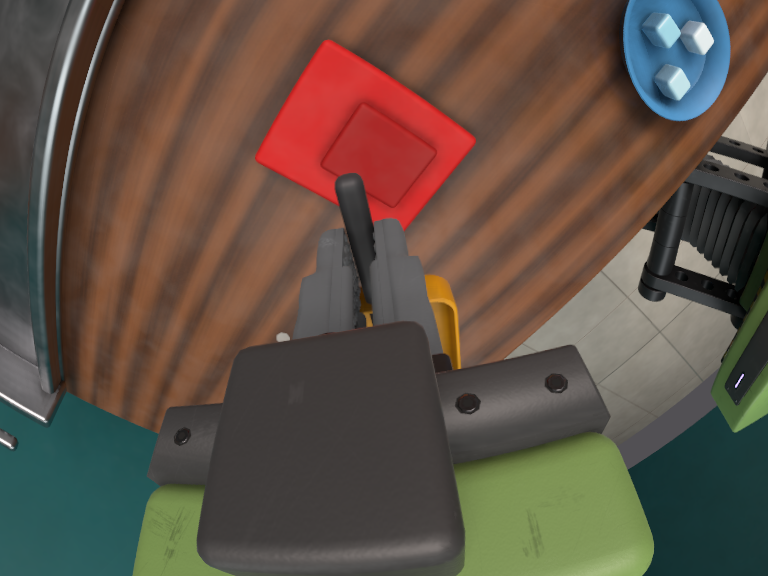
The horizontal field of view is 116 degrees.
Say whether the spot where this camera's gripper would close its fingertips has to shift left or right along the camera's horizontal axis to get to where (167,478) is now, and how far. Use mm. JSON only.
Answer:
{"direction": "left", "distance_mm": 37}

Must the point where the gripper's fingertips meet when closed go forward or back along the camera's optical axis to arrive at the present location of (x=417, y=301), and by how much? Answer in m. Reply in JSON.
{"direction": "back", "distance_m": 0.051}

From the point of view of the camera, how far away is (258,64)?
0.235m

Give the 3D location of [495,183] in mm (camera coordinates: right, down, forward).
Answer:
(96, -90, 310)

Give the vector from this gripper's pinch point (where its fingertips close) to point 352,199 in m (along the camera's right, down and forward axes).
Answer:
(-0.004, -0.018, -0.020)

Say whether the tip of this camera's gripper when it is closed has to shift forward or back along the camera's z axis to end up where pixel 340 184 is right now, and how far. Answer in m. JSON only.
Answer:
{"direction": "back", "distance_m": 0.023}

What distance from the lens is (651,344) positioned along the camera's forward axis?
168.4 cm

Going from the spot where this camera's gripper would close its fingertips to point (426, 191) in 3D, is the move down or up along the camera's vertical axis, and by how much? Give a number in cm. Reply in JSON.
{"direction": "up", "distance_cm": 6.3}

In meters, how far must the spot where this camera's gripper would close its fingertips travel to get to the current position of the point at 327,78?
0.158

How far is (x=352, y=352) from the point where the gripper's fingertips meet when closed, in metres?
0.107

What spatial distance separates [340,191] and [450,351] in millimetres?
119

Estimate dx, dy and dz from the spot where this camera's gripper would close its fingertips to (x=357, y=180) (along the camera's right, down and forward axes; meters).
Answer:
(-0.002, -0.024, -0.023)

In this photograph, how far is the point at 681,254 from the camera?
4.314 ft

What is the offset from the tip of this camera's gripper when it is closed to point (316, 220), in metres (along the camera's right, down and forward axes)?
(-0.051, -0.043, 0.164)

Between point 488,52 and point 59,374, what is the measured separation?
0.651 meters

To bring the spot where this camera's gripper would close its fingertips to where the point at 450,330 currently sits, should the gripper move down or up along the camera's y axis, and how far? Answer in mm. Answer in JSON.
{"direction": "down", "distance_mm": 38}

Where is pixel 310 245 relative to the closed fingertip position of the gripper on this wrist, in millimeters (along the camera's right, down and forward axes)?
(-59, -23, 179)

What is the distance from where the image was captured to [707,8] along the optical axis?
0.181 m

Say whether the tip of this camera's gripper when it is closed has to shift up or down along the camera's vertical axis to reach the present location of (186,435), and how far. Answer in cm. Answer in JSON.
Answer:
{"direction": "down", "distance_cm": 4.7}
